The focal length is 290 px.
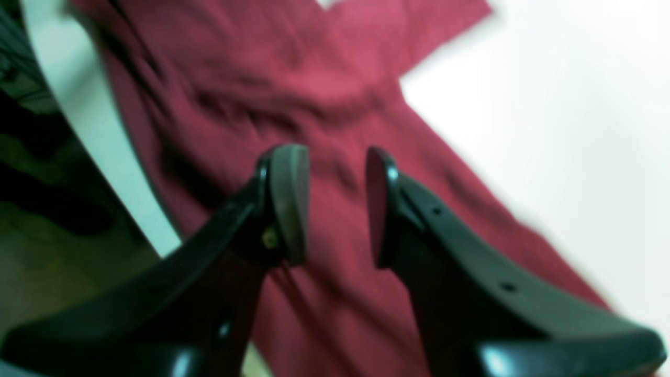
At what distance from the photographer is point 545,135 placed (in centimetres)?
20.1

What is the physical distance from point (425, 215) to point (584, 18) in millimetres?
287

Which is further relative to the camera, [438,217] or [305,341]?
[305,341]

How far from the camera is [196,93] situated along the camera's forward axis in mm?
193

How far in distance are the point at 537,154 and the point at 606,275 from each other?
0.09 meters

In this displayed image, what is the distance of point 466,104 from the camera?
0.21m

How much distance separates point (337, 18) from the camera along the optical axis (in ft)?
0.72

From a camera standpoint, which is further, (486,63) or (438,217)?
(486,63)

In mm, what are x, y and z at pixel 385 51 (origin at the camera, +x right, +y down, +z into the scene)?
(37, -103, 214)

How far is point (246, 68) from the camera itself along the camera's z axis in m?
0.20

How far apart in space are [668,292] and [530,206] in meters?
0.10

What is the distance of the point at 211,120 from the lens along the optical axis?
19.0 cm

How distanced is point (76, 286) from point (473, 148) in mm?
1216

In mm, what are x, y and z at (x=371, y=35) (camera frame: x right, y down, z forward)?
(27, -116, 218)

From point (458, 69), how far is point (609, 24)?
0.15 metres

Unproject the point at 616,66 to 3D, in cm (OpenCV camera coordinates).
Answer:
(22.3, -9.7, 22.4)

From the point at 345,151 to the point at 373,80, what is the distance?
5.8 centimetres

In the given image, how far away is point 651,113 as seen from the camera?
0.21 metres

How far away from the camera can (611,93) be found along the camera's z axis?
21.5cm

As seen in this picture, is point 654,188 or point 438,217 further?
point 654,188

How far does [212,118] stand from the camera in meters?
0.19
